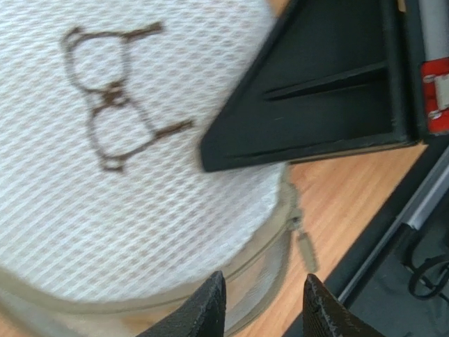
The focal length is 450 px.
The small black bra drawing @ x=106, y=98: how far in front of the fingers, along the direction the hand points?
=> Something like 2.6 in.
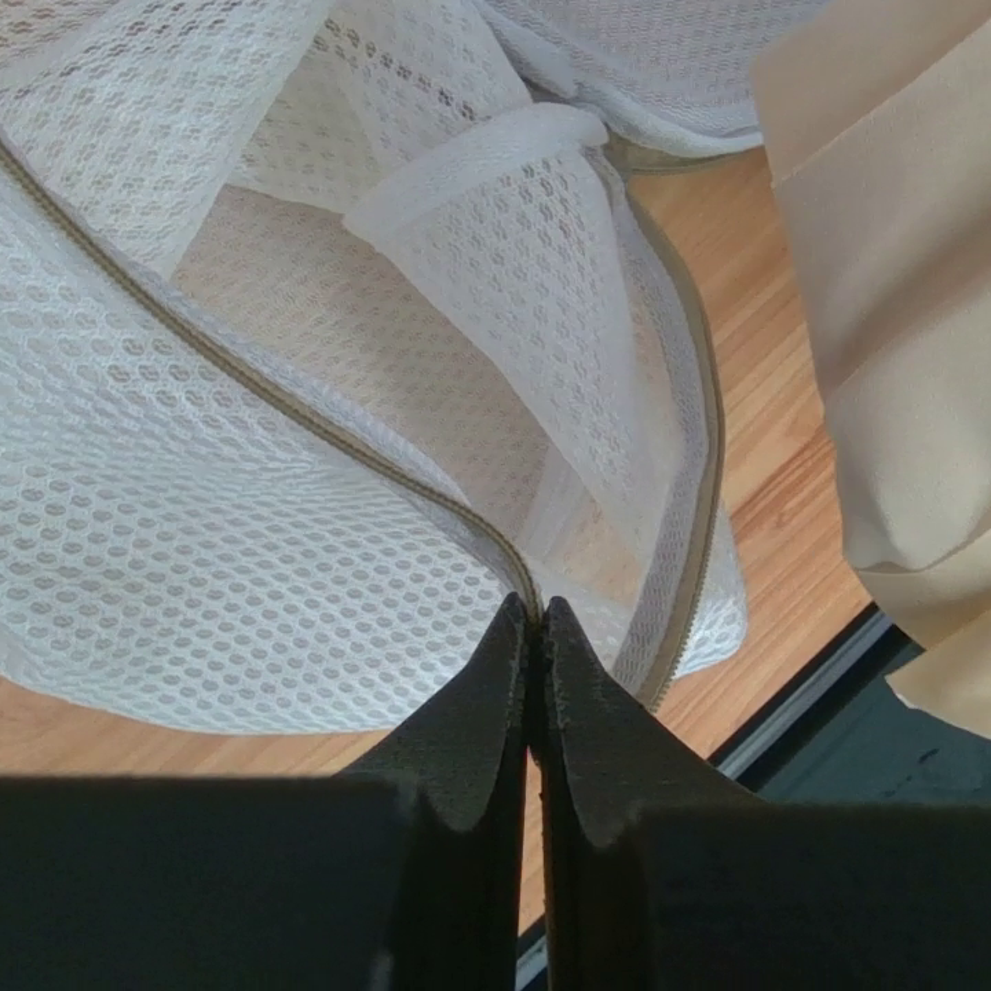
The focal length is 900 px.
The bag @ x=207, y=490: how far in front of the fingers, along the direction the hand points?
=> Something like 1.4 in.
